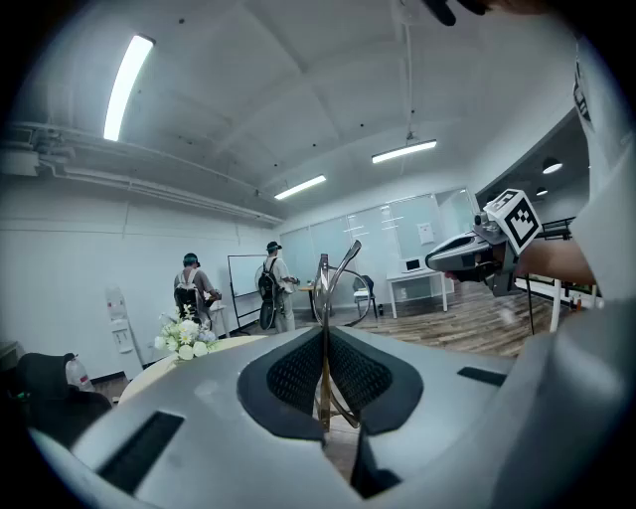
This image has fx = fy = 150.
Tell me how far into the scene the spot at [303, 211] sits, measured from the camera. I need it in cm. 414.8 cm
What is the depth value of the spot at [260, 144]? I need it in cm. 242.8 cm
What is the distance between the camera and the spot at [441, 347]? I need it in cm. 122.4 cm
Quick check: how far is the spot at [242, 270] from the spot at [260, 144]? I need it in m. 2.634 m
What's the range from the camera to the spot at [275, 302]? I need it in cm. 224.5 cm
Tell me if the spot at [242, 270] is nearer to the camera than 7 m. yes
